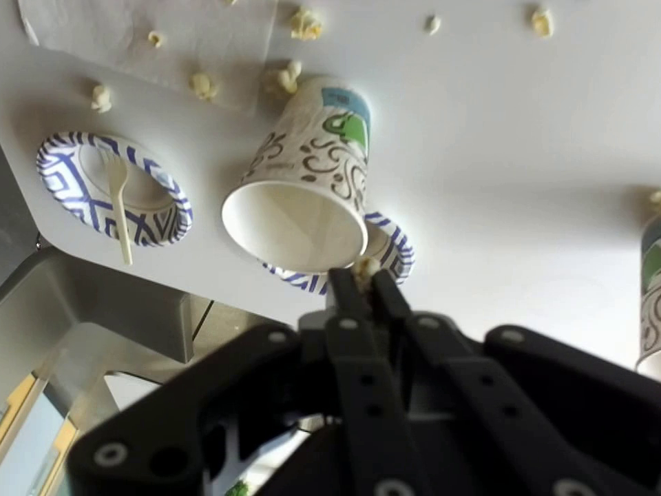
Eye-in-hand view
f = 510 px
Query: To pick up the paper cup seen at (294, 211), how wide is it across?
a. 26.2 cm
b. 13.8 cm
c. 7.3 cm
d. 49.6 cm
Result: c. 7.3 cm
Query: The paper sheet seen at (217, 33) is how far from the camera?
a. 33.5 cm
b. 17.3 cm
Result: a. 33.5 cm
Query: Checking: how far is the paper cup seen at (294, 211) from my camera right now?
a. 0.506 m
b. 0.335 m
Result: b. 0.335 m
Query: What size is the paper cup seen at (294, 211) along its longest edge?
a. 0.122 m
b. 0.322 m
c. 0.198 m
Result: a. 0.122 m
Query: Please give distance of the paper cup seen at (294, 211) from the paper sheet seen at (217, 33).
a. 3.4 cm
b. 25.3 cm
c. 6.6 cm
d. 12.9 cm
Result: d. 12.9 cm
